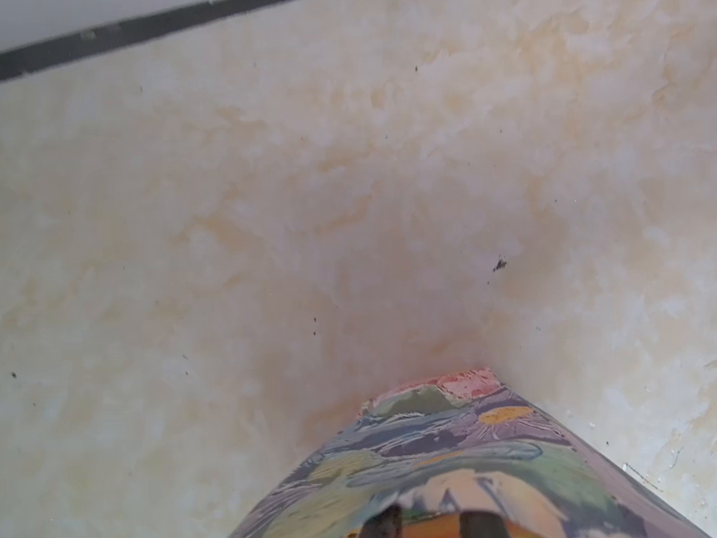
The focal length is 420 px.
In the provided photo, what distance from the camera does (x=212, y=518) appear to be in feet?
1.124

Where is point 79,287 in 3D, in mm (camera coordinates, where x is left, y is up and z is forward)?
(228, -15, 397)

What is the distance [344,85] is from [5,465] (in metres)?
0.400

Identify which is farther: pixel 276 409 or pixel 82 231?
pixel 82 231

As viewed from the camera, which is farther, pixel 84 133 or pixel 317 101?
pixel 84 133

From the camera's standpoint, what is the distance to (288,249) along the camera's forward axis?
0.376m

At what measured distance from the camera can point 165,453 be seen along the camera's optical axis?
358mm

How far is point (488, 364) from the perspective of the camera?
33.1cm

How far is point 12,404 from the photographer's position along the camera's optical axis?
38.5 centimetres

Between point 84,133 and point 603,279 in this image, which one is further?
point 84,133

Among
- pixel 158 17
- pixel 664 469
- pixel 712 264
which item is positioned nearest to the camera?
pixel 664 469

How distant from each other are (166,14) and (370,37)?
0.677ft

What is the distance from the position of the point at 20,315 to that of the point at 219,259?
0.544 feet

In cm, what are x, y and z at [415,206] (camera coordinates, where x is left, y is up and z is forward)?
(-5.3, 5.1, 36.6)

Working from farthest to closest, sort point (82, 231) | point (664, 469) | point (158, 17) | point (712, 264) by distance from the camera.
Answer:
1. point (158, 17)
2. point (82, 231)
3. point (712, 264)
4. point (664, 469)

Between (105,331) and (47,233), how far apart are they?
99mm

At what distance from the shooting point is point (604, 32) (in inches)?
14.62

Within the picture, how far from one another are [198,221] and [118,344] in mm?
113

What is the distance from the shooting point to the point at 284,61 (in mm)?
414

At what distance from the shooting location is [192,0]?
0.452 meters

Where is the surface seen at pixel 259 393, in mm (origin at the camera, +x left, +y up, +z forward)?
(76, -94, 356)

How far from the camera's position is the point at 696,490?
0.285 metres

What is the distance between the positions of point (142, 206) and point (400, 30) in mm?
278
